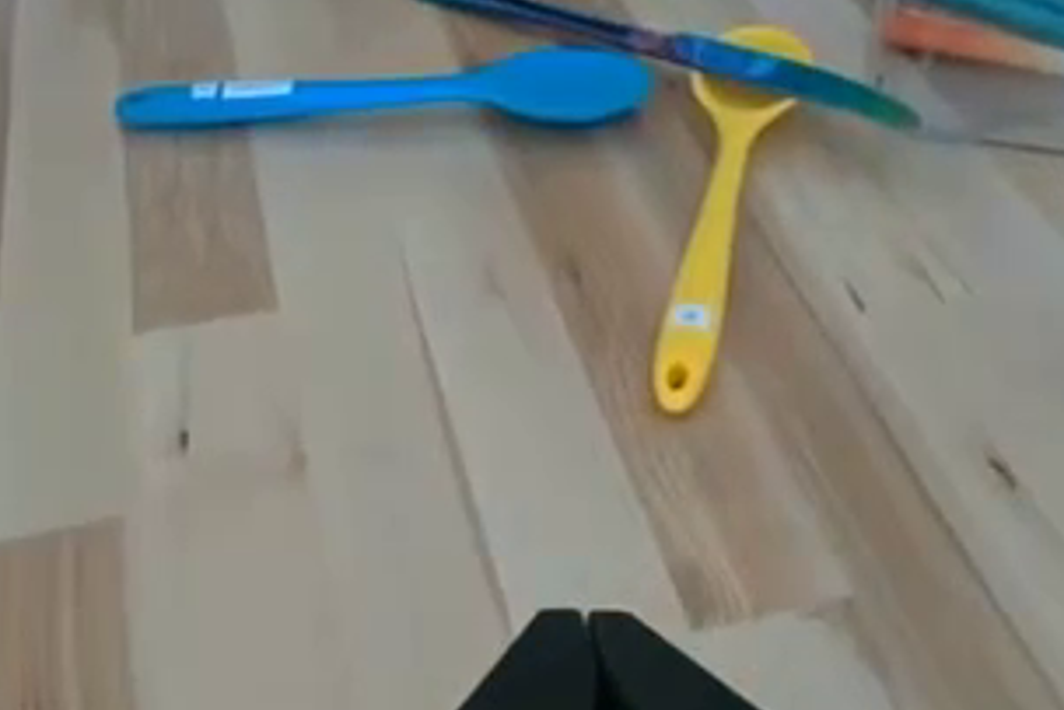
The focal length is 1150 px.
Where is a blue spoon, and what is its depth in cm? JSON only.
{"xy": [561, 85], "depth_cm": 42.7}
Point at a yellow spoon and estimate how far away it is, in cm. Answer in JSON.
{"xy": [740, 106], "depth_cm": 41.7}
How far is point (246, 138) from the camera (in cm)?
43.0
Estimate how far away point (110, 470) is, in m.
0.326
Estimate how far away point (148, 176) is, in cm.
41.6
